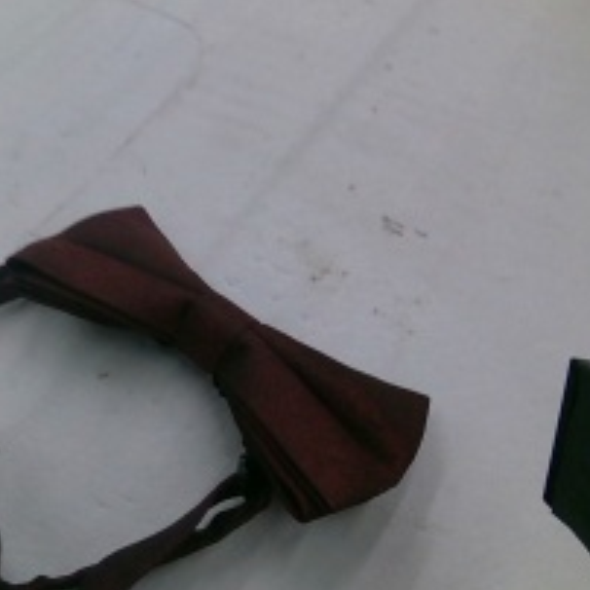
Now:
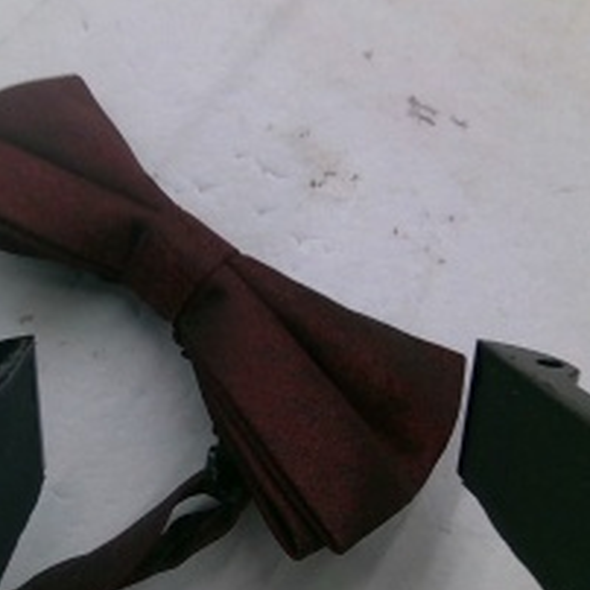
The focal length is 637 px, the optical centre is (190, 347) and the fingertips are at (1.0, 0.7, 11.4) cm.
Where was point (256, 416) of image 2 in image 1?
[271, 425]
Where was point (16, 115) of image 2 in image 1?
[99, 232]
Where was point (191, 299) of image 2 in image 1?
[225, 353]
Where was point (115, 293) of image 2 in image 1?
[170, 355]
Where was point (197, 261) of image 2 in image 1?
[229, 327]
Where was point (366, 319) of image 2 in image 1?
[353, 369]
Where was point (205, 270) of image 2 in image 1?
[235, 333]
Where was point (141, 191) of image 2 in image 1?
[189, 281]
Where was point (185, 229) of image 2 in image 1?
[220, 305]
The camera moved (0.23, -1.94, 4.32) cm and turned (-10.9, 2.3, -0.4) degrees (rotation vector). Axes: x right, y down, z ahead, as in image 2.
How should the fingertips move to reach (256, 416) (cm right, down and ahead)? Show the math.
In image 1: (271, 425)
Lens distortion: small
Without the rotation = (271, 425) rotated by (10.9, -2.3, 0.4) degrees = (245, 304)
Disparity in y = 304 - 416 = -112 px
Pixels from centre = 304 - 347 = -43 px
Depth = (focal length * move down - pixels from centre * move ahead) / disparity = (637 * (-1.94) - (-43) * 4.32) / (-112) = (-1235.78 - (-185.76)) / (-112) = -1050.02 / (-112) = 9.4 cm
Right of the camera = (x - centre x) * depth / focal length = (256 - 190) * 9.4 / 637 = 1.0 cm
Down from the camera = (y - centre y) * depth / focal length = (416 - 347) * 9.4 / 637 = 1.0 cm
Offset = (right, down, depth) - fingertips = (1.0, 1.0, 9.4) - (1.0, 0.7, 11.4) = (0.0, 0.3, -2.0) cm
If I closed now, would that point be between the fingertips? yes
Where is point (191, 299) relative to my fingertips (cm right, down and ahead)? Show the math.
In image 1: (225, 353)
Lens distortion: small
Without the rotation = (225, 353) rotated by (10.9, -2.3, 0.4) degrees = (200, 231)
Disparity in y = 231 - 299 = -68 px
Pixels from centre = 231 - 347 = -116 px
Depth = (focal length * move down - pixels from centre * move ahead) / disparity = (637 * (-1.94) - (-116) * 4.32) / (-68) = (-1235.78 - (-501.12)) / (-68) = -734.66 / (-68) = 10.8 cm
Right of the camera = (x - centre x) * depth / focal length = (191 - 190) * 10.8 / 637 = 0.0 cm
Down from the camera = (y - centre y) * depth / focal length = (299 - 347) * 10.8 / 637 = -0.8 cm
Offset = (right, down, depth) - fingertips = (0.0, -0.8, 10.8) - (1.0, 0.7, 11.4) = (-1.0, -1.5, -0.6) cm
If I closed now, would that point be between the fingertips? maybe
